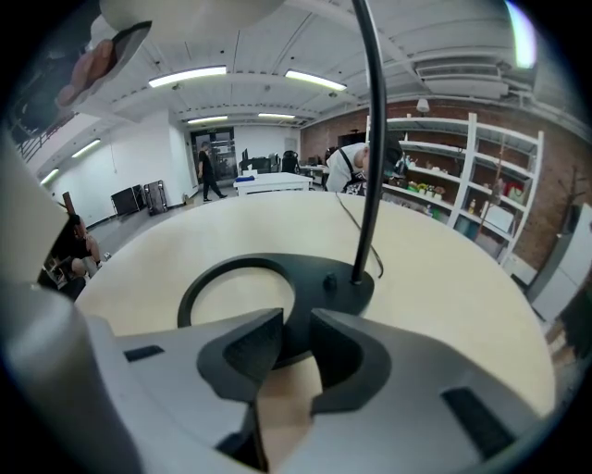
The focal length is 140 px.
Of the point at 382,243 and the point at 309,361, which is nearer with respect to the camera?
the point at 309,361

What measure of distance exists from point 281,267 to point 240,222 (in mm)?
218

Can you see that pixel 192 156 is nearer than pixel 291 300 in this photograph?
No

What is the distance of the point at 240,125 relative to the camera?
4545 millimetres

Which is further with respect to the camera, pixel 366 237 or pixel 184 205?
pixel 184 205

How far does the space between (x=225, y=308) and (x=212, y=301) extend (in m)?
0.021

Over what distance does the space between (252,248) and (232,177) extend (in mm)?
6693

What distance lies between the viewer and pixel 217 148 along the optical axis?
15.650 feet

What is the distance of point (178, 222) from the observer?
0.341 metres

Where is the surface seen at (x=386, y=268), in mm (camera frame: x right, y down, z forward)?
(134, 42, 189)

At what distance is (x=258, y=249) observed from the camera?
0.232 meters

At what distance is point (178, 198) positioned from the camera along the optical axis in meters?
3.204

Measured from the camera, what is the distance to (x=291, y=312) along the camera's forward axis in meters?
0.119

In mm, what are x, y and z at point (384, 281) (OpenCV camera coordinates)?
(116, 55, 165)

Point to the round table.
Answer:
(452, 278)

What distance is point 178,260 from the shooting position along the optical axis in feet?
0.647

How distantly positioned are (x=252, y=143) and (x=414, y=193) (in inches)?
234.38

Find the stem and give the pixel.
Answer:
(373, 140)

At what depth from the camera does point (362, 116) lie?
2.794m
